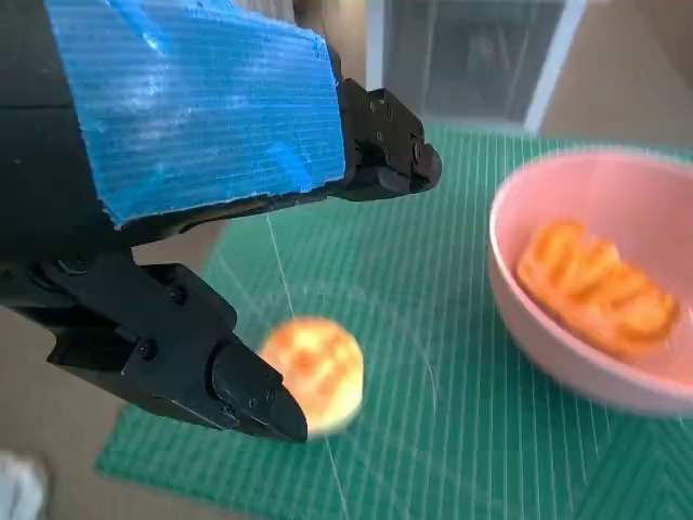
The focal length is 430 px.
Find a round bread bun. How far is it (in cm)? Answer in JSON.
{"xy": [318, 358], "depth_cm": 27.5}
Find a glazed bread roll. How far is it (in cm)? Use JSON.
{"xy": [574, 271], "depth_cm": 29.2}
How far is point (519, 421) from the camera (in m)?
0.287
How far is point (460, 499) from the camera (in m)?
0.259
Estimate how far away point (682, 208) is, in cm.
30.4
